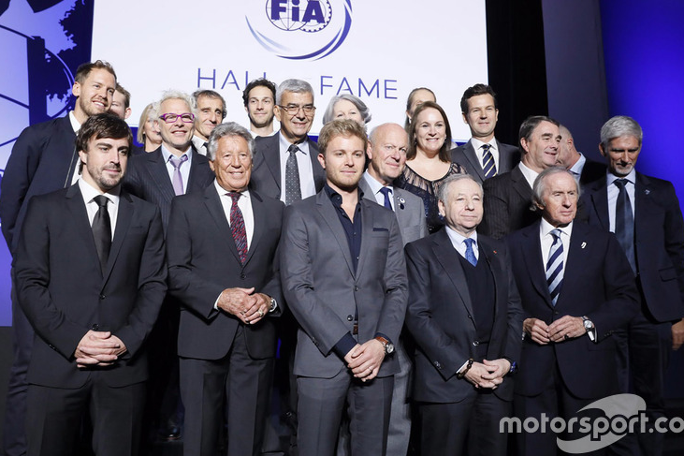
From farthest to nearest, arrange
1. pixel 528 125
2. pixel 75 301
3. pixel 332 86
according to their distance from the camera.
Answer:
pixel 332 86 → pixel 528 125 → pixel 75 301

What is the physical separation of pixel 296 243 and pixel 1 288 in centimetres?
336

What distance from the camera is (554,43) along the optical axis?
5.16 meters

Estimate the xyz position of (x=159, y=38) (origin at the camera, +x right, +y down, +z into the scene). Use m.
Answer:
(-1.38, -1.43, 4.62)

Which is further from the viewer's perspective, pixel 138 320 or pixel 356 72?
pixel 356 72

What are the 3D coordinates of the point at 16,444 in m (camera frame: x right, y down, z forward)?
(-1.55, 1.03, 2.94)

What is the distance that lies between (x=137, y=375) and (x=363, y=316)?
95cm

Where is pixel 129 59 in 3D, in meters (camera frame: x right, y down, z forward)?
(-1.58, -1.26, 4.56)

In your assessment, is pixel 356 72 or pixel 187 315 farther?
pixel 356 72

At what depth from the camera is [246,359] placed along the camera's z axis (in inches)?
107

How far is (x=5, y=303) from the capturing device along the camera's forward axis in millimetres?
4840

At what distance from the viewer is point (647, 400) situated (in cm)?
347

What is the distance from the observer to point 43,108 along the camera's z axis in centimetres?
490

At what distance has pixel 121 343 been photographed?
8.01 feet

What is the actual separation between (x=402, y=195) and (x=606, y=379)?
1.32 m

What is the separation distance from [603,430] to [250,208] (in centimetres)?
199

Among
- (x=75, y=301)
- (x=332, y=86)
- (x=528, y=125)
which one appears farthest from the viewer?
(x=332, y=86)

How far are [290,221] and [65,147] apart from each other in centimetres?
130

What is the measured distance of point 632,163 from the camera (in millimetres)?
3604

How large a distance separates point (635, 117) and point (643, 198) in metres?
1.82

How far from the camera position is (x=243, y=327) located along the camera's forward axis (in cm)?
271

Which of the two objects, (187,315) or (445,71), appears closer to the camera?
(187,315)

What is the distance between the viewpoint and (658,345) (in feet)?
11.4
